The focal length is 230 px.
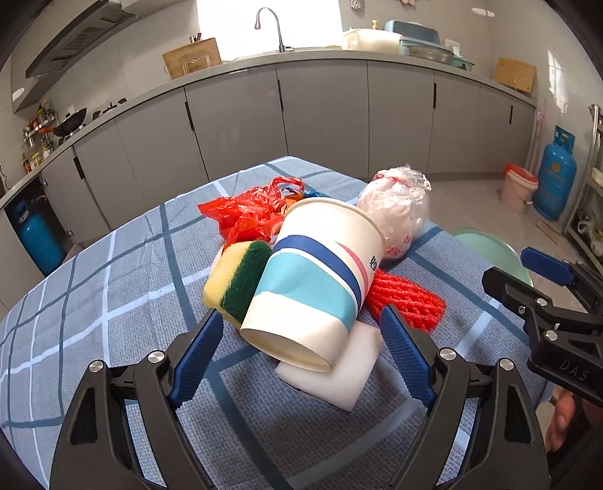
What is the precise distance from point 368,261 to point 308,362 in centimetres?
6.6

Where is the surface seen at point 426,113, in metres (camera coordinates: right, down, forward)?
(0.698, -0.731, 0.974)

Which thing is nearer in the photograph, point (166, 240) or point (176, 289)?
point (176, 289)

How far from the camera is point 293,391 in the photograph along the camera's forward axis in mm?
136

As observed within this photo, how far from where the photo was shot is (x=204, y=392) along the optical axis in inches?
5.40

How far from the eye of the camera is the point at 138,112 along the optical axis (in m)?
0.791

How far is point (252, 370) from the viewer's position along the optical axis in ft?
0.494

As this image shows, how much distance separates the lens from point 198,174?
1080 millimetres

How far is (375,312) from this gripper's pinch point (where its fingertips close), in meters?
0.067

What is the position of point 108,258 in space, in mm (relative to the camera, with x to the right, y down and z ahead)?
(-286, 16, 263)

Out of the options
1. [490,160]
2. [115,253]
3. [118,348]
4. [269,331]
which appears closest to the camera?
[269,331]

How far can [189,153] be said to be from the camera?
3.280ft

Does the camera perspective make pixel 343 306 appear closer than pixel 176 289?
Yes

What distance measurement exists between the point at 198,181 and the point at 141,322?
3.534 feet

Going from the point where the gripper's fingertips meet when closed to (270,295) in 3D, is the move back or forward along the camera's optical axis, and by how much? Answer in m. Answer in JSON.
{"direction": "back", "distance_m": 0.024}

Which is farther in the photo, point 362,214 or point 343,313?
point 362,214

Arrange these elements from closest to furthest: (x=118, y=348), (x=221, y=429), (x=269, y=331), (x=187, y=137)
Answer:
(x=269, y=331) → (x=221, y=429) → (x=118, y=348) → (x=187, y=137)

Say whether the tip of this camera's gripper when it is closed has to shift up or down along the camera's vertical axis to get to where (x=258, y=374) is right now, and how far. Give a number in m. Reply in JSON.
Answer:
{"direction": "down", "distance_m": 0.057}

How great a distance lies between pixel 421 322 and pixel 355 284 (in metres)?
0.065

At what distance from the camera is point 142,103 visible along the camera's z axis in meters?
0.766

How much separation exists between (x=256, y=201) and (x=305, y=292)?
172 mm

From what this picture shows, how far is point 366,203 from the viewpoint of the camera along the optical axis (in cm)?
18.8

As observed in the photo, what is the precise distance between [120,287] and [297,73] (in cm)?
103.8

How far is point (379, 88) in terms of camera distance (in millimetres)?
887

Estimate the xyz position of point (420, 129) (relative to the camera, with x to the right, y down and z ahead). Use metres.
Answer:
(0.673, -0.650, 1.042)

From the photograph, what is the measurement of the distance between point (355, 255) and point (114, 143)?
135.9cm

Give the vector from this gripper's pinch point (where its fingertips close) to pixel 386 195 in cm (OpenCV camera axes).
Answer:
(7.2, -7.7, 4.8)
